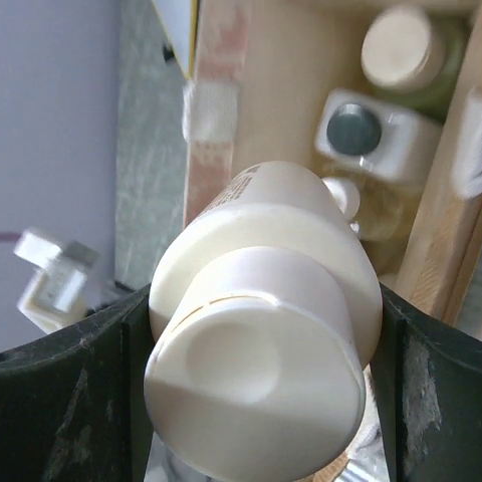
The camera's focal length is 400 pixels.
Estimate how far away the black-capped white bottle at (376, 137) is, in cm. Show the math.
Actual size ≈ 4.7 cm
Edges: (365, 172), (388, 104)
Size in pixels = √((388 - 365)² + (172 - 104)²) = 72 px
Depth = focal length · actual size / size in pixels = 400 · 4.7 / 72 = 26.1 cm
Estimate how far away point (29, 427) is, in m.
0.064
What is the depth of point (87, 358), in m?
0.082
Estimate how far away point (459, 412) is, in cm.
6.6
